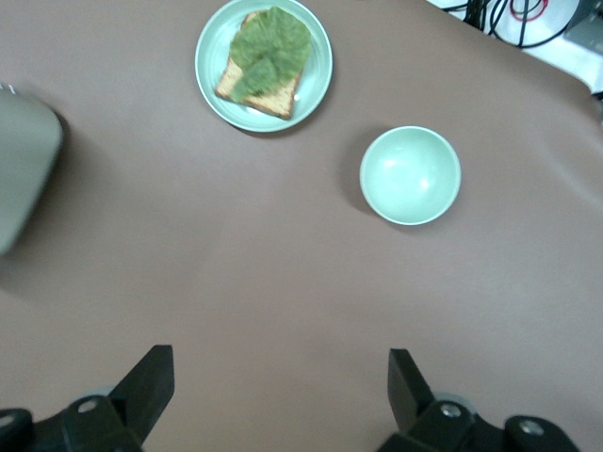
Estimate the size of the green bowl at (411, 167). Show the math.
Real span ≈ 13.6 cm
Edges: (360, 175), (460, 175)
Apparent span = 460 - 360 = 100 px
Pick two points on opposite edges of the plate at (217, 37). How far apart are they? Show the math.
Real span ≈ 19.9 cm
Edges: (195, 66), (332, 66)
Apparent span = 332 - 195 = 137 px
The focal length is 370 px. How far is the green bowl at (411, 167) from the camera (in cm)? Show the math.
Distance = focal length * real span / apparent span = 370 * 13.6 / 100 = 50.3 cm
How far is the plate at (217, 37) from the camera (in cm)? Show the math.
Distance = focal length * real span / apparent span = 370 * 19.9 / 137 = 53.7 cm
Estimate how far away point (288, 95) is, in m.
0.528
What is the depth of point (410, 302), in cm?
55.8
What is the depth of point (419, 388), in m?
0.118
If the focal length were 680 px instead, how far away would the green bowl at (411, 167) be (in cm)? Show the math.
Distance = focal length * real span / apparent span = 680 * 13.6 / 100 = 92.5 cm
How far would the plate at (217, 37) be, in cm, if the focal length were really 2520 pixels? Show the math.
Distance = focal length * real span / apparent span = 2520 * 19.9 / 137 = 366.0 cm
